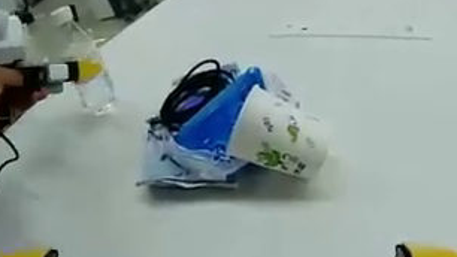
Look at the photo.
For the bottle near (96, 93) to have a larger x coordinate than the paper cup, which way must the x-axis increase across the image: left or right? Left.
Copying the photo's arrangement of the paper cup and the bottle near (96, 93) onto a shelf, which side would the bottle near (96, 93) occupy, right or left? Left.
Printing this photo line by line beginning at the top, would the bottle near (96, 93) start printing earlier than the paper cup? Yes.
